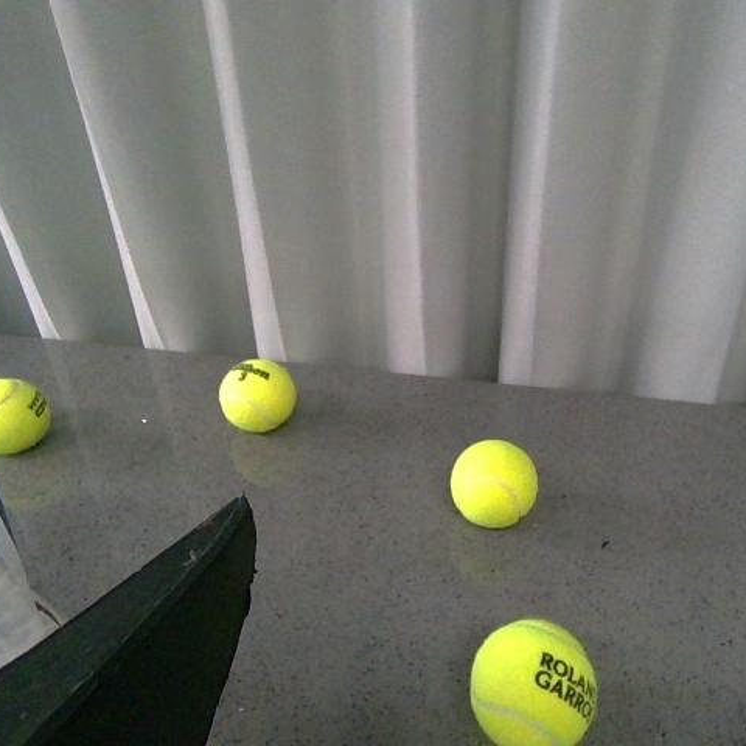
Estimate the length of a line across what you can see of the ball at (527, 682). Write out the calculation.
True size: about 6.4 cm
Endpoints: (470, 682), (596, 682)
Apparent size = 596 - 470 = 126 px
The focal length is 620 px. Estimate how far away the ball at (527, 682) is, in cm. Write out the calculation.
Distance from the camera = focal length * true size / apparent size = 620 * 6.4 / 126 = 31.5 cm
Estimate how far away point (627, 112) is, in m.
0.533
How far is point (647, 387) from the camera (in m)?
0.672
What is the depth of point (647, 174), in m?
0.562
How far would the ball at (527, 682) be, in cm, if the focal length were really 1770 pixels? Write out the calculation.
Distance from the camera = focal length * true size / apparent size = 1770 * 6.4 / 126 = 89.9 cm
